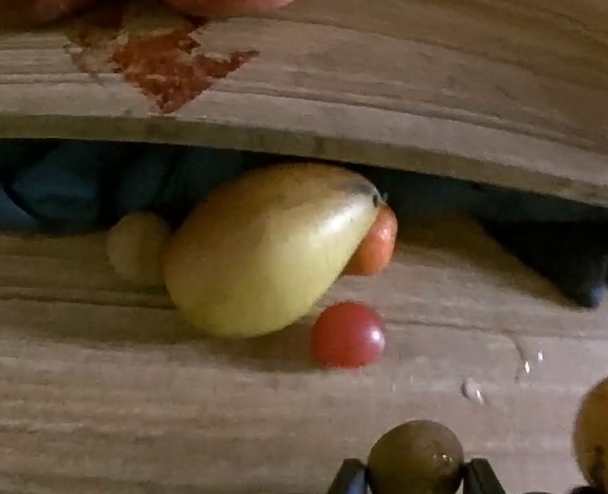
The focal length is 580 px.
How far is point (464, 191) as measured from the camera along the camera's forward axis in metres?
0.219

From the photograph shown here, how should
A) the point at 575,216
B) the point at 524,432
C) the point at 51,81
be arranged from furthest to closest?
the point at 575,216 > the point at 524,432 > the point at 51,81

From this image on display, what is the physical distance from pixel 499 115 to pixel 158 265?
128mm

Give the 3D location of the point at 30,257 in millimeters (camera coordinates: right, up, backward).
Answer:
(-108, -1, -210)

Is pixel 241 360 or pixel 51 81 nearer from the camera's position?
pixel 51 81

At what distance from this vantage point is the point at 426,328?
0.709 ft

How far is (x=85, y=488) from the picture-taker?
0.169 metres

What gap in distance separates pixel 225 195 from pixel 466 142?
0.078 metres

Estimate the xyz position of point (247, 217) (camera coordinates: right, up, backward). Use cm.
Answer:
(-1.7, 0.9, -17.1)

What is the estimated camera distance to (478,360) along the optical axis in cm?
21.1

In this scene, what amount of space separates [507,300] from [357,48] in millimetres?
118

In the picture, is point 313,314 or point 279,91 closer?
point 279,91

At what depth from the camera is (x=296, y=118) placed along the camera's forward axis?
0.176 metres

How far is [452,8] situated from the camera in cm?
22.0

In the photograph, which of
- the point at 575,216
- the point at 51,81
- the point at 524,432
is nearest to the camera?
the point at 51,81

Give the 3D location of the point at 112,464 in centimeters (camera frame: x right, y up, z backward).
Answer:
(-6.6, -6.8, -17.4)

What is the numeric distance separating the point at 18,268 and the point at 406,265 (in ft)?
0.508

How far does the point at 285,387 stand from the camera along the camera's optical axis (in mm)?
196

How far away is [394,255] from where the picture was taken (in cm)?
23.2

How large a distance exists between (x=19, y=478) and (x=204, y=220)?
0.348 feet

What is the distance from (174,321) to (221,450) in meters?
0.050

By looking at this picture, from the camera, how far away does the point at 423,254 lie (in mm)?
234
